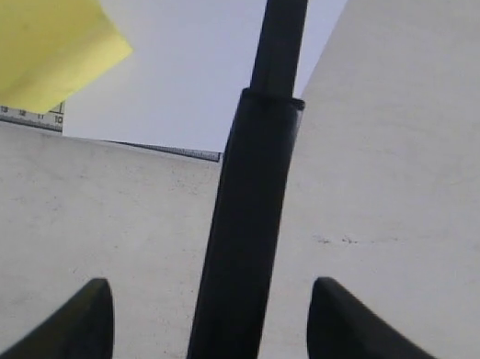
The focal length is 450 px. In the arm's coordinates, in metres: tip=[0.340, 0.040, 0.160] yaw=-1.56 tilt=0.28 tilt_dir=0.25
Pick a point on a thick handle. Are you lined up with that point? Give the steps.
Thick handle: pixel (247, 246)
Going straight down, the gripper lands at: (211, 309)
Offset right in the image: about 0.009 m
Offset up in the image: about 0.021 m
Image right, in the arm's axes = (cos(yaw), sin(yaw)) = (cos(-1.56), sin(-1.56)) = (0.011, -1.000)
Image up, in the arm's axes = (-sin(yaw), cos(yaw)) = (1.000, 0.011)
Move = offset right * image right + offset up * image up = 0.009 * (0.011, -1.000) + 0.021 * (1.000, 0.011) = (0.021, -0.009) m
Goal = tip + move = (0.340, 0.040) + (0.021, -0.009) = (0.361, 0.031) m
Length of the move = sqrt(0.021^2 + (-0.009)^2) = 0.023 m
Lined up (within 0.02 m)? 0.023 >= 0.02, so no
